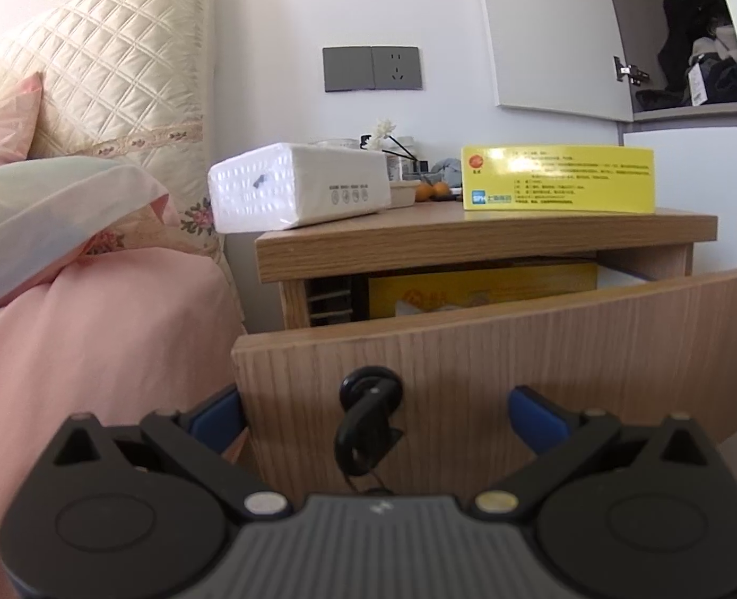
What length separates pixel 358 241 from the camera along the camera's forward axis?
0.216 metres

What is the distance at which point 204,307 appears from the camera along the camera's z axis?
0.353m

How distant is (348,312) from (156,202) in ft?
0.752

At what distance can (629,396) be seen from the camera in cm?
15.0

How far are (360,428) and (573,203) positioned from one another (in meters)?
0.248

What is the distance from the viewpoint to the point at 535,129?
65.6cm

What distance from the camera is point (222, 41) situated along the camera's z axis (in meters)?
0.535

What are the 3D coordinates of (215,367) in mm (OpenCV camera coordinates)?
(-139, 62, 336)

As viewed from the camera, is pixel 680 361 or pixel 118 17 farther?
pixel 118 17

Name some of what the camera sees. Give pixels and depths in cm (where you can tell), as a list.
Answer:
- white tissue pack [303,187]: 24.3 cm
- black key [369,420]: 11.3 cm
- pink cover [96,341]: 19.1 cm
- wooden nightstand [467,229]: 22.3 cm
- wardrobe [695,49]
- yellow box [557,179]: 26.6 cm

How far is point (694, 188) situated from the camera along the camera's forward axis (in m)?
0.510

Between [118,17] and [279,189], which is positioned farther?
[118,17]

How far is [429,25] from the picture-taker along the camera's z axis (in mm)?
579

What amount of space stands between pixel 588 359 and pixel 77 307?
0.287 m

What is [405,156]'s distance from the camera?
0.573 metres

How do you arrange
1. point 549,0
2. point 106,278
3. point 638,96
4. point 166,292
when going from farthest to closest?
1. point 638,96
2. point 549,0
3. point 166,292
4. point 106,278

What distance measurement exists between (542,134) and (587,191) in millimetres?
498

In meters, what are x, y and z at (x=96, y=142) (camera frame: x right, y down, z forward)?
(-0.384, -0.217, 0.421)
